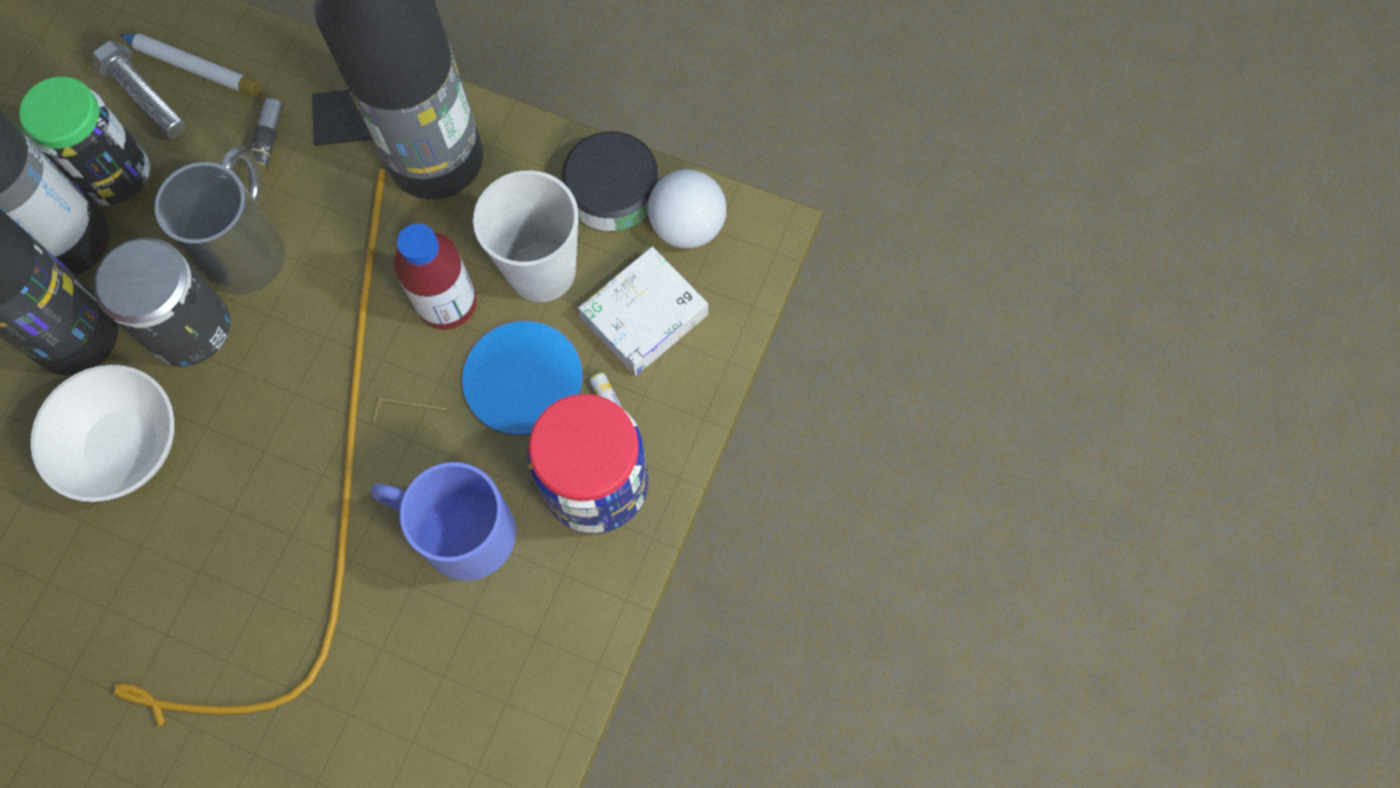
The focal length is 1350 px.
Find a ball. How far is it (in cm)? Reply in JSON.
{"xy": [687, 208], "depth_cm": 113.6}
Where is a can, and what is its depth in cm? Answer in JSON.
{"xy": [162, 302], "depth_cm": 106.4}
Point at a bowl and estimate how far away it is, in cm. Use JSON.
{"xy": [102, 433], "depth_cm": 114.2}
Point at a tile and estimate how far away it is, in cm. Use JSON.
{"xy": [337, 119], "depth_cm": 123.7}
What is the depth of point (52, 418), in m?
1.122
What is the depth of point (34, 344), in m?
1.092
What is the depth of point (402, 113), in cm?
107.1
